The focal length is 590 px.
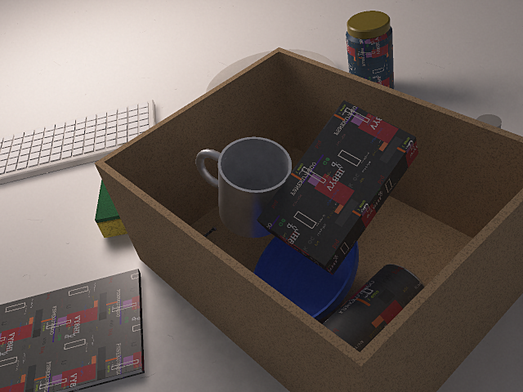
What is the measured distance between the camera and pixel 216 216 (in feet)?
2.715

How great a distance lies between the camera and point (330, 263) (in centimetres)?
60.2

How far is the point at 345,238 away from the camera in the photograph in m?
0.598

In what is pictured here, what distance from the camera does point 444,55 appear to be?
1.033 metres

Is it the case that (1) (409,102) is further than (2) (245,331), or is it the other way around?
(1) (409,102)

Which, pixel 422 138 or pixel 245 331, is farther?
pixel 422 138

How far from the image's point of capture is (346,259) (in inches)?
26.52

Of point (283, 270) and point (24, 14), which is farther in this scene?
point (24, 14)

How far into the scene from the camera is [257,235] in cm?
69.1

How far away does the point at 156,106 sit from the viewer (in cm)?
107.5

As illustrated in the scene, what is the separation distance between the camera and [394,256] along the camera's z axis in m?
0.718

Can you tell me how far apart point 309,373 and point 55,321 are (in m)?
0.355

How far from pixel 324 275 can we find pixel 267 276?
0.236 feet

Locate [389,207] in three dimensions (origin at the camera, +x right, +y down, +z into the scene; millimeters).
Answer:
(169, 16, 780)

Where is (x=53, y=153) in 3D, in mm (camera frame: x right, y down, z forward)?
(-349, -72, 992)

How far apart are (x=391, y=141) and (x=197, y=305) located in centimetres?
29.4

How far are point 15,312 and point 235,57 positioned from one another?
640 millimetres
